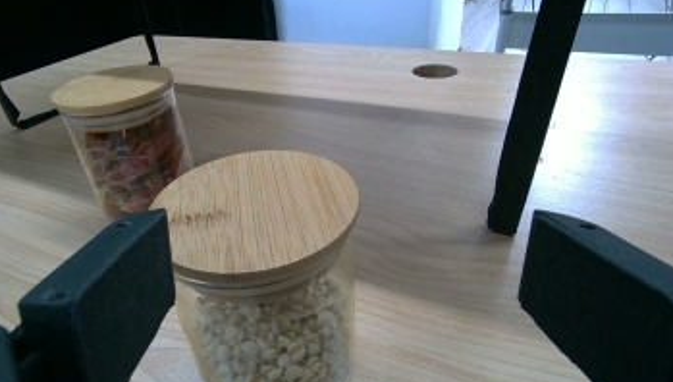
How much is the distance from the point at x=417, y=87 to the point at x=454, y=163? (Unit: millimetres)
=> roughly 156 millimetres
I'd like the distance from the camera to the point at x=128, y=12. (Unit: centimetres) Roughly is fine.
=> Somewhere near 132 centimetres.
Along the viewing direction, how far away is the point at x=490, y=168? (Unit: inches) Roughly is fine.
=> Somewhere near 12 inches.
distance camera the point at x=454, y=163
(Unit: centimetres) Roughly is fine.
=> Its depth is about 31 centimetres.
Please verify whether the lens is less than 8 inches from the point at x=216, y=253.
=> Yes
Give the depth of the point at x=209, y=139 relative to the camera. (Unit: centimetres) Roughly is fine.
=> It's 36 centimetres away.
